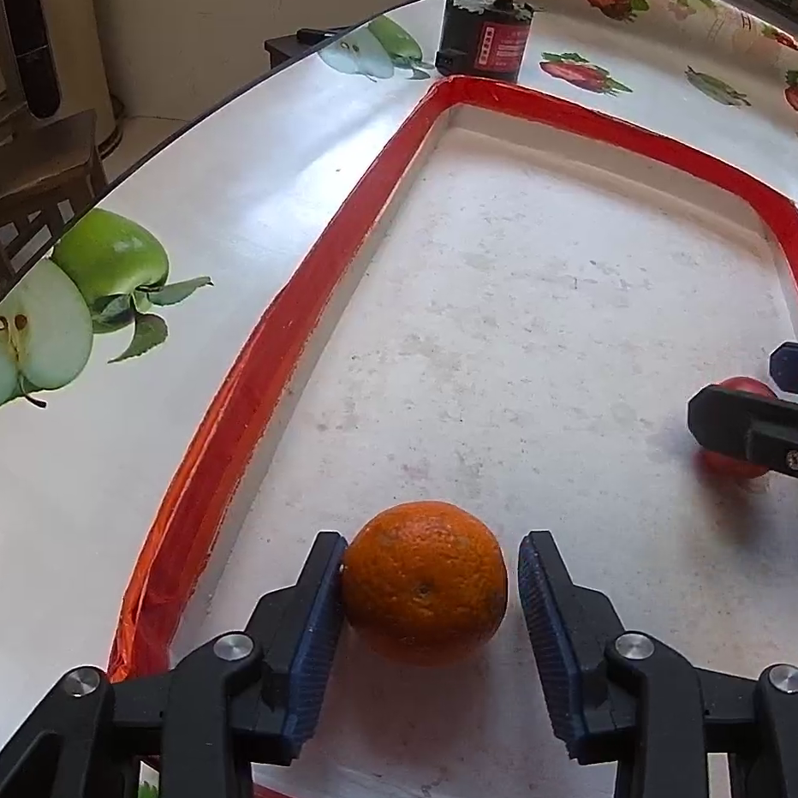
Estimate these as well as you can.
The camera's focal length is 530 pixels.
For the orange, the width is 3.4 centimetres.
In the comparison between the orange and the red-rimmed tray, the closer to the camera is the orange.
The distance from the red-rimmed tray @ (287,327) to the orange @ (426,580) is 7.9 centimetres.
